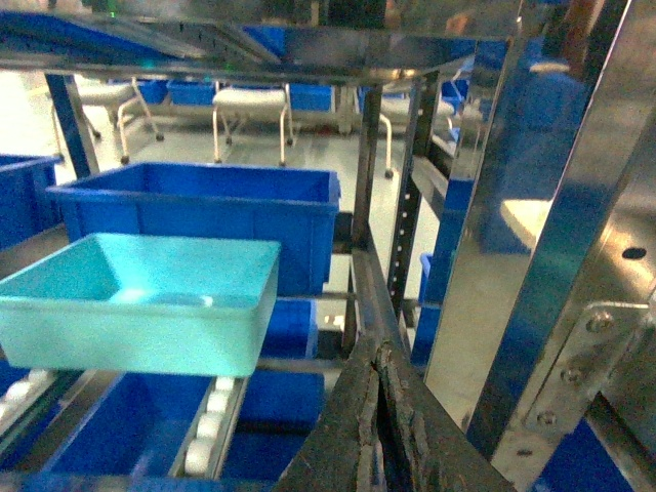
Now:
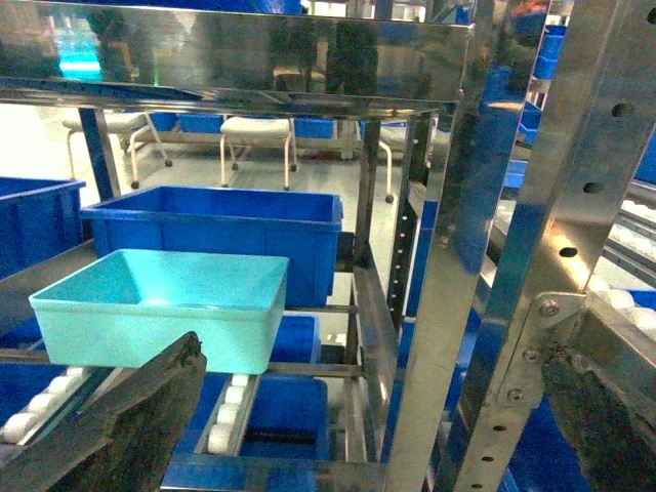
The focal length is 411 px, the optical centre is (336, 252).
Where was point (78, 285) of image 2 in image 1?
[40, 277]
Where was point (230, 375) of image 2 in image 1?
[213, 378]
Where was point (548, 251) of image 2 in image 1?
[608, 251]
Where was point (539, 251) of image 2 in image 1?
[596, 250]
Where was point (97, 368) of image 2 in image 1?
[64, 371]
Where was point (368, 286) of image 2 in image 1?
[367, 270]
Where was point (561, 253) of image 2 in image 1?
[624, 255]
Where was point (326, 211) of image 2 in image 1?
[322, 190]
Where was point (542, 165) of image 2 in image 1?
[607, 137]
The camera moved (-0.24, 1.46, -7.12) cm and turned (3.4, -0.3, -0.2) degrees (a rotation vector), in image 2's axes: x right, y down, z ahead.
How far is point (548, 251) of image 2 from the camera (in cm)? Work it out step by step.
In image 1: (608, 251)
Lens distortion: small
With the camera's turn undone = (608, 251) rotated by (-3.4, 0.3, 0.2) degrees = (612, 276)
Disparity in x = 612 - 548 = 64 px
Pixels from centre = 612 - 336 = 276 px
Depth = (focal length * move right - pixels from centre * move ahead) / disparity = (411 * (-0.24) - 276 * (-7.12)) / 64 = (-98.64 - (-1965.12)) / 64 = 1866.48 / 64 = 29.2 cm
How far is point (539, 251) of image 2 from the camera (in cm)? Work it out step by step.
In image 1: (596, 250)
Lens distortion: small
With the camera's turn undone = (596, 250) rotated by (-3.4, 0.3, 0.2) degrees = (599, 275)
Disparity in x = 599 - 539 = 60 px
Pixels from centre = 599 - 336 = 263 px
Depth = (focal length * move right - pixels from centre * move ahead) / disparity = (411 * (-0.24) - 263 * (-7.12)) / 60 = (-98.64 - (-1872.56)) / 60 = 1773.92 / 60 = 29.6 cm
